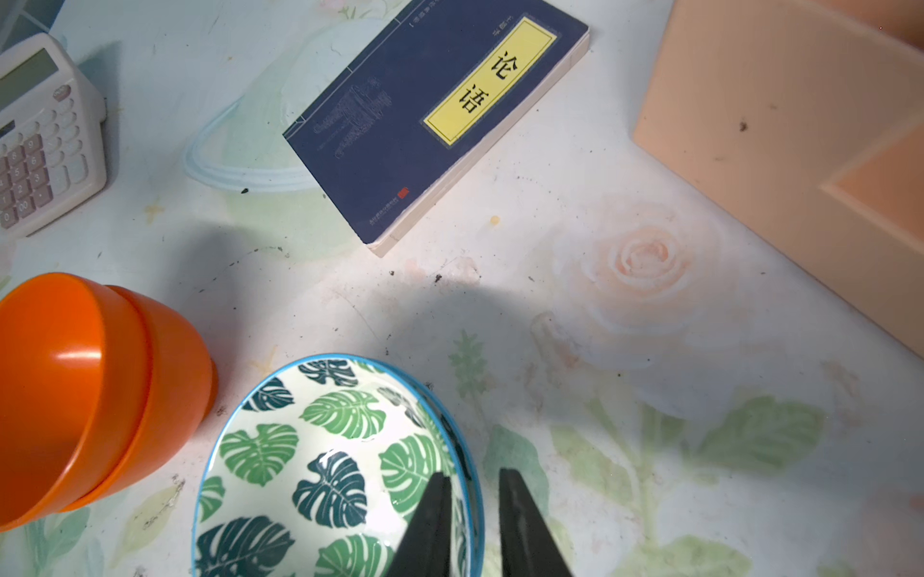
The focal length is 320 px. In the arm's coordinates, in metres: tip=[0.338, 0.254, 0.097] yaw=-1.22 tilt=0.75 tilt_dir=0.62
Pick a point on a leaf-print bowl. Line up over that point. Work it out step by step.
Leaf-print bowl: at (332, 447)
Spot straight below the gripper: (505, 440)
Offset right in the image ≈ -0.083 m
Offset up in the image ≈ -0.003 m
Image right, in the arm's axes = (cos(yaw), sin(yaw)) = (cos(-1.22), sin(-1.22)) = (0.344, -0.939)
Image up, in the arm's axes = (-sin(yaw), cos(yaw)) = (0.939, 0.344)
Move = offset right × image right + offset up × image up = -0.083 × (0.344, -0.939) + (-0.003) × (0.939, 0.344) = (-0.031, 0.077) m
Target = tip + move = (0.338, 0.254) + (-0.031, 0.077) = (0.307, 0.331) m
Length of the move = √((-0.031)² + 0.077²) = 0.083 m
Lined up before moving (within 0.02 m)? 0.083 ≥ 0.02, so no
